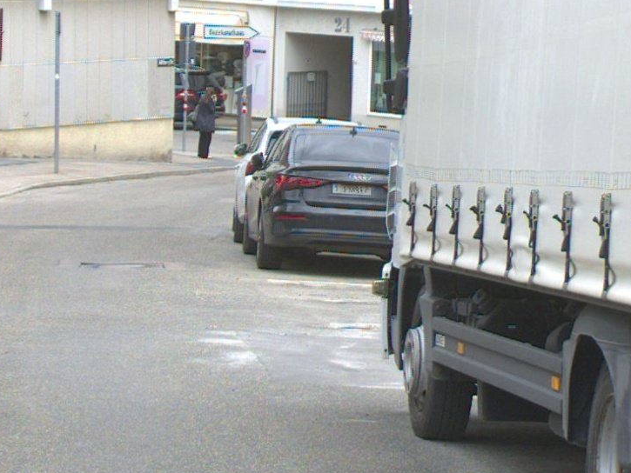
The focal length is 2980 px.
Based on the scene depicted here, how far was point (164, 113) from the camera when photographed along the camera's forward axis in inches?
2464

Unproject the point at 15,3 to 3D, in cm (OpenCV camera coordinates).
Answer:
(-589, -454, 5827)

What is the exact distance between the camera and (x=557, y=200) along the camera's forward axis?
10688 mm

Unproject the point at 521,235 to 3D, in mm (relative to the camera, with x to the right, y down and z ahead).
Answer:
(782, -4, 11348)

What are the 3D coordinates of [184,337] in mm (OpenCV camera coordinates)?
(-869, 670, 19872)

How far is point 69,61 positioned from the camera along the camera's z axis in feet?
196

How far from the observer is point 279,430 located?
14371 mm

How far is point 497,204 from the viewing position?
11910 millimetres

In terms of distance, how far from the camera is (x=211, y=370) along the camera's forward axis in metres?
17.5

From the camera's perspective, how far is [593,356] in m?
10.3

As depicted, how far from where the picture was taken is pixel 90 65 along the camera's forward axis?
6030cm

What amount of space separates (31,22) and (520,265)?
157ft

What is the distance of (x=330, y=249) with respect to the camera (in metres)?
28.6
